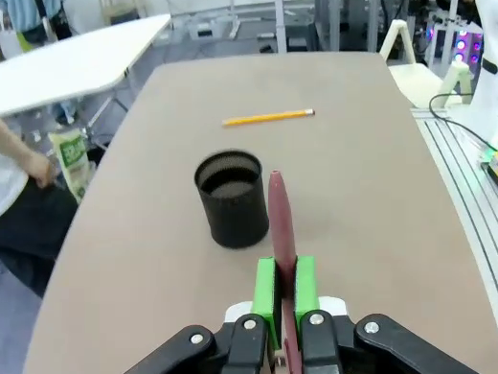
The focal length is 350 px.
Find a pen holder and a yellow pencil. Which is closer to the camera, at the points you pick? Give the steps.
Pen holder: at (229, 178), depth ~ 45.6 cm
Yellow pencil: at (293, 114), depth ~ 65.4 cm
Comparison: 45.6 < 65.4
Closer: pen holder
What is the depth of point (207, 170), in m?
0.432
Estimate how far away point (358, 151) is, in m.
0.574
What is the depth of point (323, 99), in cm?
69.5
